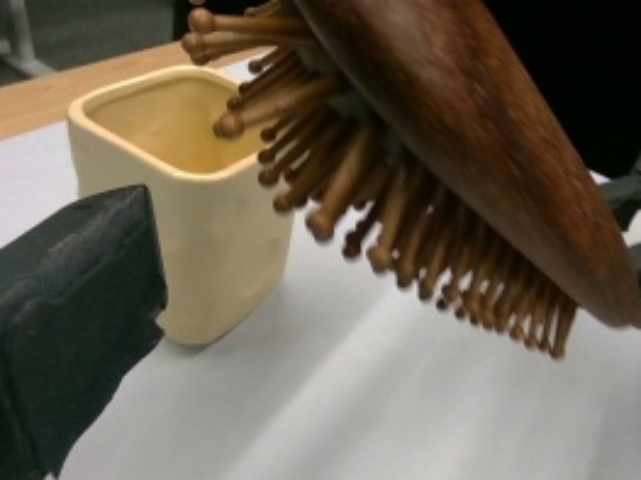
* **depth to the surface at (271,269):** 28.9cm
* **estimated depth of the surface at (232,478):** 23.6cm
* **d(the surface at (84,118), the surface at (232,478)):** 16.3cm
